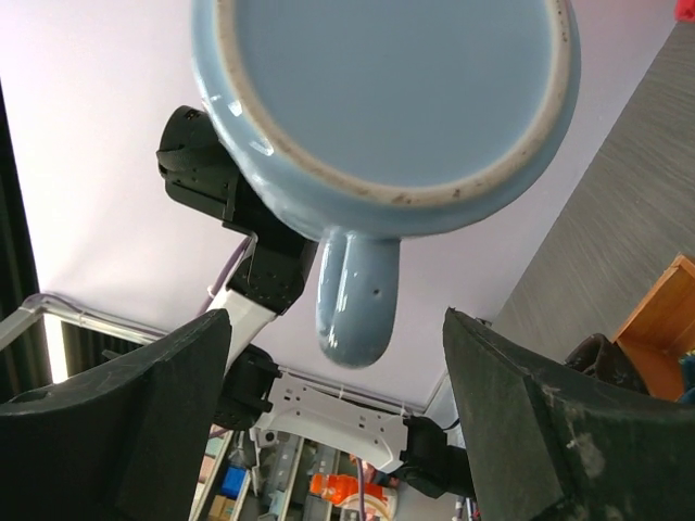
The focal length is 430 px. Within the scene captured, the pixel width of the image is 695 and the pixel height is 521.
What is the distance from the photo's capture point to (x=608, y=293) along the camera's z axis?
18.62 inches

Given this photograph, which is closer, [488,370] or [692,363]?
[488,370]

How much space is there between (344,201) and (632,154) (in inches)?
21.55

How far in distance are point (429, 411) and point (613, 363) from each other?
0.661 m

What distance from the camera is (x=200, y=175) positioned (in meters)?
0.306

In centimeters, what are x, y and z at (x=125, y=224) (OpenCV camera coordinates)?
(-40.4, -7.7, 79.1)

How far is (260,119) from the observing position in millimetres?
99

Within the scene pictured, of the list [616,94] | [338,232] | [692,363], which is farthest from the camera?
[616,94]

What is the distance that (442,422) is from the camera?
84.9 centimetres

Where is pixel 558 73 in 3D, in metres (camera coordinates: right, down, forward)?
(0.057, -0.050, 0.111)

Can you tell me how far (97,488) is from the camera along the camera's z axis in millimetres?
69

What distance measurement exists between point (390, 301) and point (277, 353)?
866mm

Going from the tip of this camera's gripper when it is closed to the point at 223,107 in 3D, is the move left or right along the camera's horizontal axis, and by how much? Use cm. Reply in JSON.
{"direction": "left", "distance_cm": 2.6}

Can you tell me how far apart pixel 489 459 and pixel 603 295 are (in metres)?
0.461

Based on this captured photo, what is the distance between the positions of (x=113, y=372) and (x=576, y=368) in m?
0.394

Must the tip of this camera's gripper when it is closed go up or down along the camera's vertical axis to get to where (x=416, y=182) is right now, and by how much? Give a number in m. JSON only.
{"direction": "up", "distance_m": 0.038}

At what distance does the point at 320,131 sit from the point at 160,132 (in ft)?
2.203

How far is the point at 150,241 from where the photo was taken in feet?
2.641

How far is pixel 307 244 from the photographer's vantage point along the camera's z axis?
1.131 feet

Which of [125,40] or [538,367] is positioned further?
[125,40]

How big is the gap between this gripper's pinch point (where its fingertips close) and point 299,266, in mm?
193

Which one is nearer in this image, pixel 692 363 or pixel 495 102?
pixel 495 102

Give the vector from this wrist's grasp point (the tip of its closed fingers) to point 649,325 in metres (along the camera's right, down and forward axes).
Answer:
(0.264, 0.033, 0.209)

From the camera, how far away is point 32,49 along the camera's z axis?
0.637 m

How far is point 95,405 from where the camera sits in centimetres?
6.8

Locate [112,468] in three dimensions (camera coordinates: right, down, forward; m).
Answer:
(-0.040, 0.035, 0.073)

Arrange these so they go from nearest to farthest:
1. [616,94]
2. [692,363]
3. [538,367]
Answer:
[538,367]
[692,363]
[616,94]
